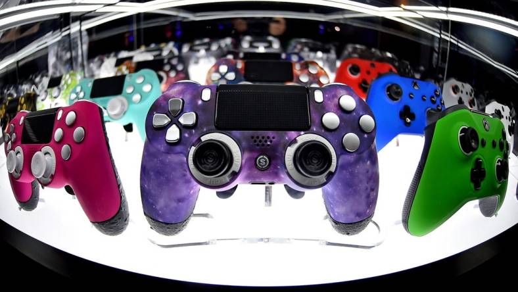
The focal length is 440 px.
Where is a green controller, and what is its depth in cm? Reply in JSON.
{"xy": [457, 168], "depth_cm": 34.1}
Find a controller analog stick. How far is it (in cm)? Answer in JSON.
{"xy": [212, 158], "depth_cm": 32.4}
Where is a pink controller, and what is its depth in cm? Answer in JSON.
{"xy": [66, 161], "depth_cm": 34.2}
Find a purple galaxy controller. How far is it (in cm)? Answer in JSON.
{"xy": [259, 148], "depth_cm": 32.7}
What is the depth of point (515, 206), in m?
0.411
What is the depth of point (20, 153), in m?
0.373
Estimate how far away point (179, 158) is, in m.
0.329
